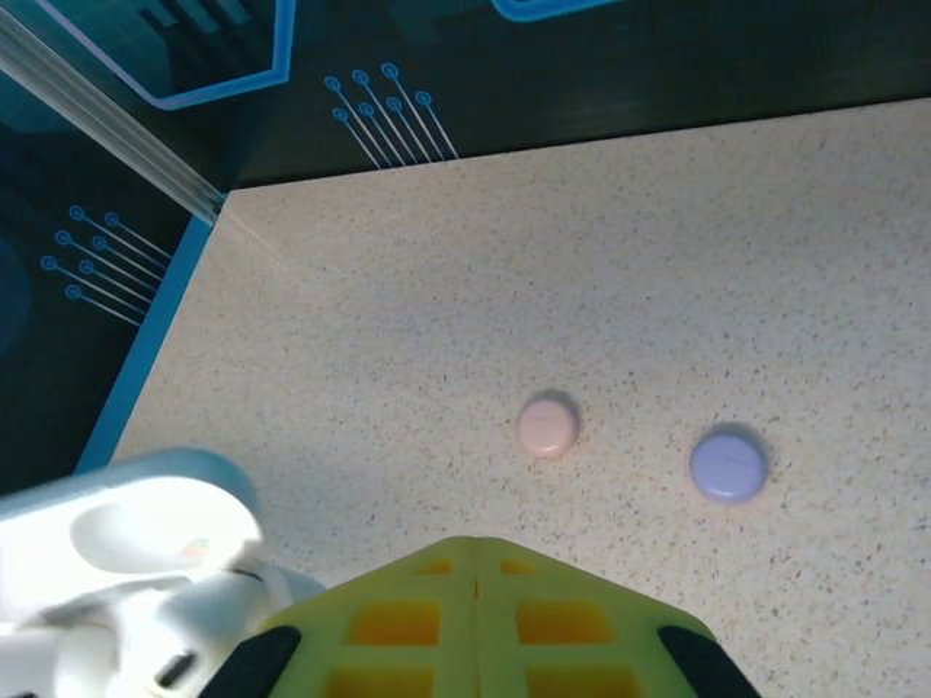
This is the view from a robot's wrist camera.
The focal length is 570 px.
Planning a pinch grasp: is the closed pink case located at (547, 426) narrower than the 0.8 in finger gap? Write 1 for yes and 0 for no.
0
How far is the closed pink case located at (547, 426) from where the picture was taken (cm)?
Roughly 45.4 cm from the viewpoint.
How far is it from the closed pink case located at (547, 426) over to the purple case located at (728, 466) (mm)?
It's about 134 mm.
